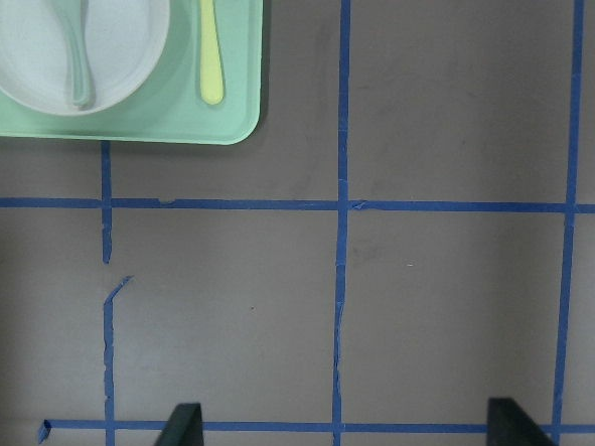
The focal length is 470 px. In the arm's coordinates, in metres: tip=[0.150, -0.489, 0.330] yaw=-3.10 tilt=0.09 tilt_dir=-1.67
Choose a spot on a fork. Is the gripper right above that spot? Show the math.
Fork: pixel (211, 50)
Where the gripper would land: (317, 293)
Offset right in the picture ≈ -0.102 m
Offset up in the picture ≈ 0.250 m
Picture right, in the arm's axes = (cos(yaw), sin(yaw)) = (cos(-3.10), sin(-3.10)) = (-0.999, -0.042)
Picture up, in the arm's axes = (-sin(yaw), cos(yaw)) = (0.042, -0.999)
Move = offset right × picture right + offset up × picture up = -0.102 × (-0.999, -0.042) + 0.250 × (0.042, -0.999) = (0.112, -0.245) m
Target = tip + move = (0.150, -0.489) + (0.112, -0.245) = (0.262, -0.734) m
Length of the move = √(0.112² + (-0.245)²) = 0.269 m
Lined up (within 0.02 m)? 0.269 ≥ 0.02, so no
